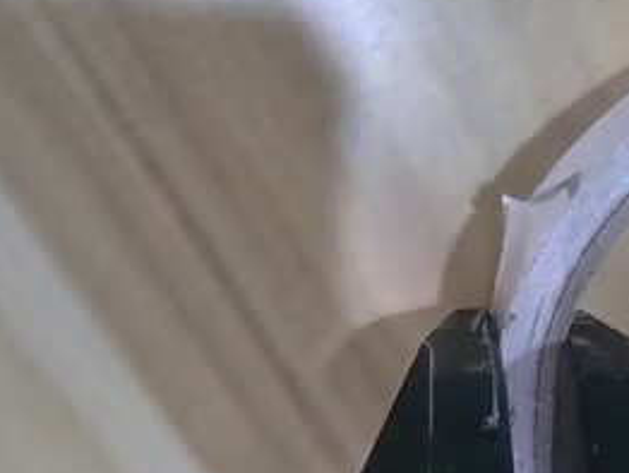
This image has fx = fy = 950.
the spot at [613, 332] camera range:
11.0 centimetres.
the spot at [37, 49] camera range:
11.3 centimetres.
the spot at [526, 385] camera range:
11.0 centimetres.
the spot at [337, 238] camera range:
12.0 centimetres.
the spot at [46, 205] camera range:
11.4 centimetres.
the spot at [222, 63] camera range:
11.6 centimetres.
